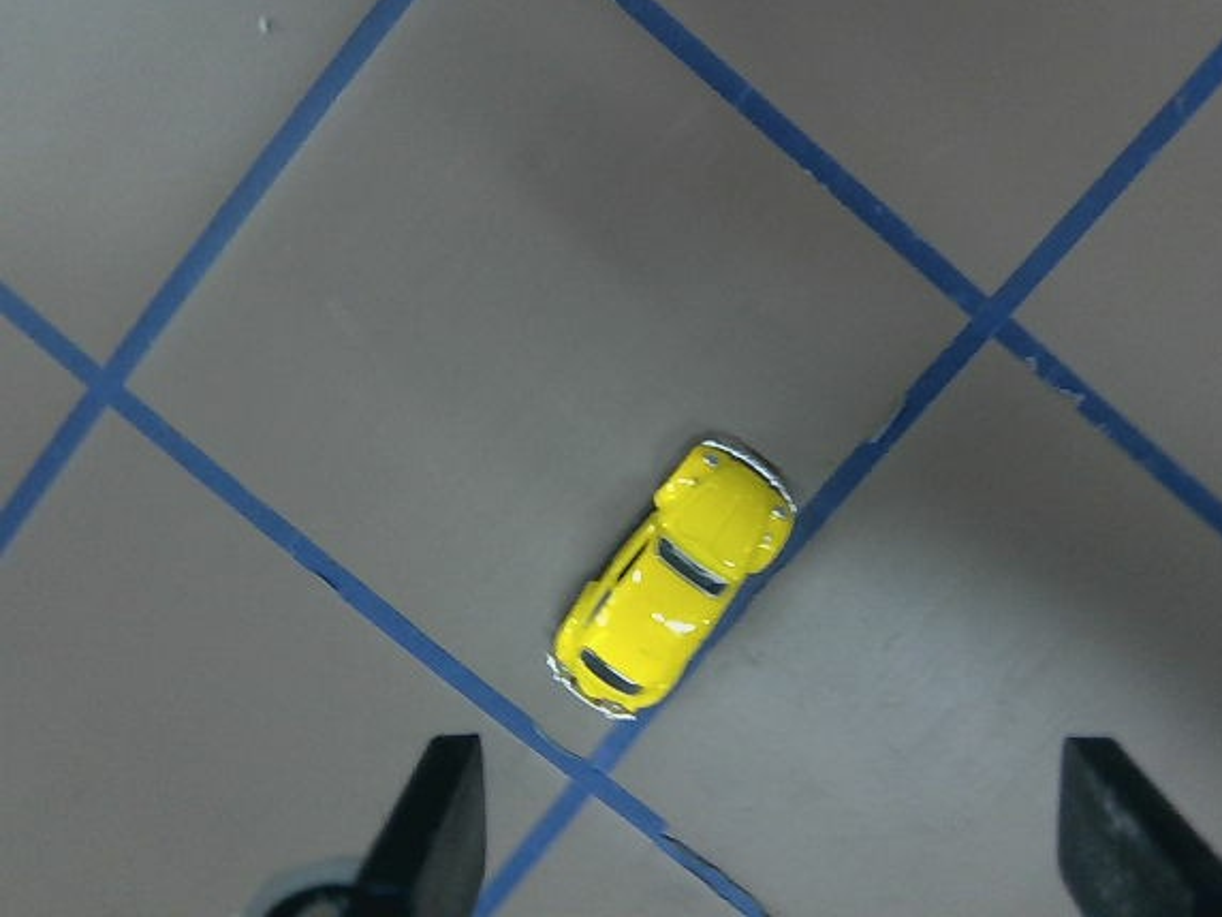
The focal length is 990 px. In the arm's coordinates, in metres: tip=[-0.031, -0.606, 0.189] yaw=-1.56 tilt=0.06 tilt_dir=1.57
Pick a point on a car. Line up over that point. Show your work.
Car: pixel (723, 511)
Where the gripper would land: (759, 508)
Gap right in the picture ≈ -0.013 m
Gap up in the picture ≈ -0.001 m
Picture right, in the arm's axes = (cos(yaw), sin(yaw)) = (cos(-1.56), sin(-1.56)) = (0.011, -1.000)
Picture up, in the arm's axes = (-sin(yaw), cos(yaw)) = (1.000, 0.011)
Move = gap right * picture right + gap up * picture up = -0.013 * (0.011, -1.000) + (-0.001) * (1.000, 0.011) = (-0.001, 0.013) m
Goal = tip + move = (-0.031, -0.606) + (-0.001, 0.013) = (-0.032, -0.593) m
Length of the move = sqrt((-0.001)^2 + 0.013^2) = 0.013 m
Lined up before the move (within 0.02 m)? 0.013 < 0.02, so yes
